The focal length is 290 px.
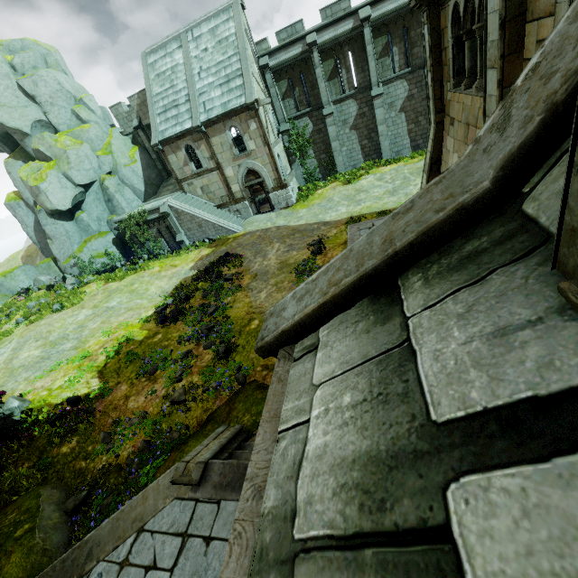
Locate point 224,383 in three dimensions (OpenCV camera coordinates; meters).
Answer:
(-2.15, 3.14, 9.62)

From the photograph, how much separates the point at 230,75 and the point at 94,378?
20.4 meters

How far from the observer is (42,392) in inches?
435

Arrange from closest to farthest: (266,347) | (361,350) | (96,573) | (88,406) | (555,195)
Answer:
(555,195) < (361,350) < (266,347) < (96,573) < (88,406)

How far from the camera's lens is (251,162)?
21734 millimetres

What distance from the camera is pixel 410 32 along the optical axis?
1956cm

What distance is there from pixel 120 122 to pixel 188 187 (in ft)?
33.3

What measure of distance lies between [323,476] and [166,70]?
2815 cm

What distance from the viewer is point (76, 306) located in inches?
707

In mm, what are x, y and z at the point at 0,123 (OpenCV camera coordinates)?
(-22948, -13180, 22984)

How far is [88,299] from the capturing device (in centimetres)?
1850

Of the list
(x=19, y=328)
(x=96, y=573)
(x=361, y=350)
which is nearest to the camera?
(x=361, y=350)

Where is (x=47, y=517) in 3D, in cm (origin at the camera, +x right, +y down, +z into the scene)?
(-609, 577, 729)

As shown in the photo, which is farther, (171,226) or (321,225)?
(171,226)

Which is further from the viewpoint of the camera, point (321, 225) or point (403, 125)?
point (403, 125)

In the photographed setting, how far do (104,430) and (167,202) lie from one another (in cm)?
1707

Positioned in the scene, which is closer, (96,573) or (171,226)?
(96,573)

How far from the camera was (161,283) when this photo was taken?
63.2ft

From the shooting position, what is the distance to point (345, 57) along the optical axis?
20.9 m

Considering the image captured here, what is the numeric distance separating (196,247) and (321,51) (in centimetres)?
1701

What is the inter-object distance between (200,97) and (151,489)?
23390 mm

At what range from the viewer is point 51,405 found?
1037cm

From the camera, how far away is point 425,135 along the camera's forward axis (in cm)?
2247
